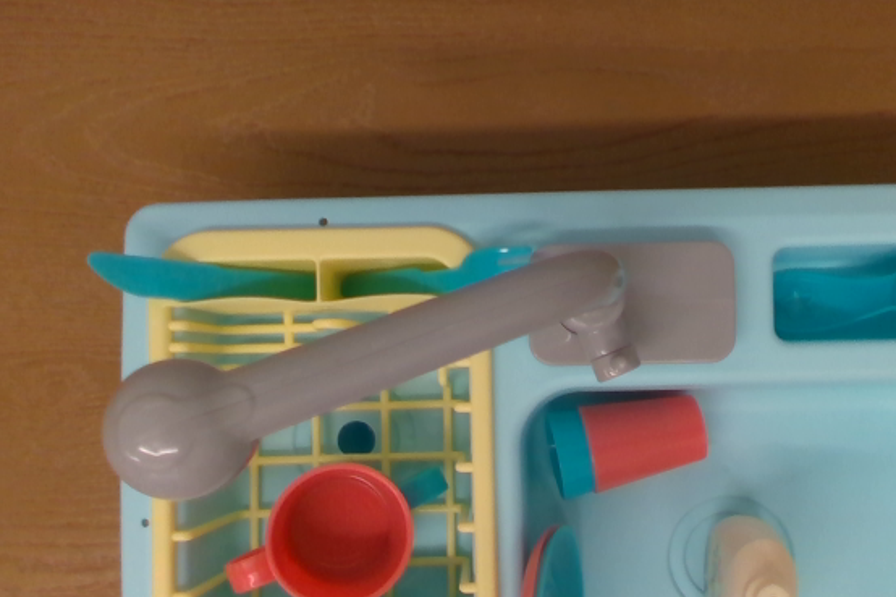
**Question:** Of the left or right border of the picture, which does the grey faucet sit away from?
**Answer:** right

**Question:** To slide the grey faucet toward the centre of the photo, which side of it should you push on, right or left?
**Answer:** left

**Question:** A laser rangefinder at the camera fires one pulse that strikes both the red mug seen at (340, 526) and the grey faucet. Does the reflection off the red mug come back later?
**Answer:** yes

